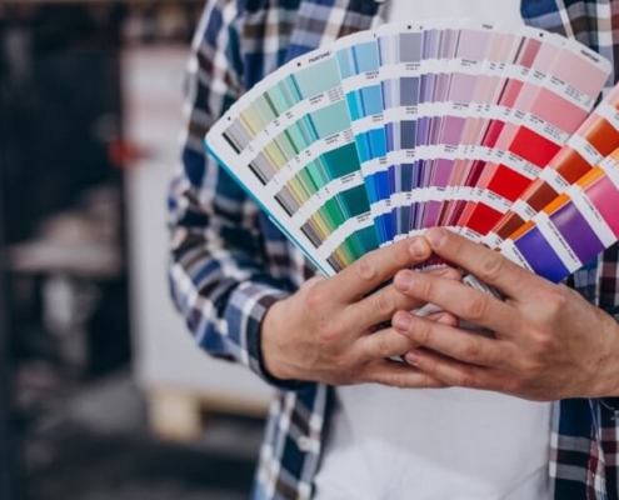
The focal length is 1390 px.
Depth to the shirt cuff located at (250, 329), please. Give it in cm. Roughly 107.7 centimetres.
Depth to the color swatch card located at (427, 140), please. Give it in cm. Roughly 92.3 centimetres.
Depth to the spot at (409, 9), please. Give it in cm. Roughly 105.6 centimetres.
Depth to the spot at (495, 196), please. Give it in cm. Roughly 92.6 centimetres.
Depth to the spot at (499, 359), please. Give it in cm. Roughly 89.9 centimetres.
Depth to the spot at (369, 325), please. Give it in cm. Roughly 93.0 centimetres.
